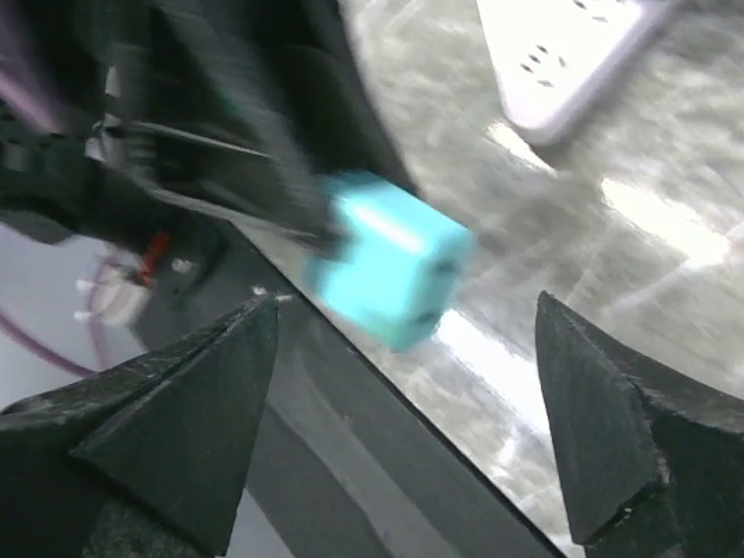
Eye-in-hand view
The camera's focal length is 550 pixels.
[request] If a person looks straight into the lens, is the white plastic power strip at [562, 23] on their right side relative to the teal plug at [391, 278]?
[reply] no
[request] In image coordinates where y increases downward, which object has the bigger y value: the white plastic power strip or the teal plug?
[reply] the teal plug
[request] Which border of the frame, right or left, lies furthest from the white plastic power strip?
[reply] left
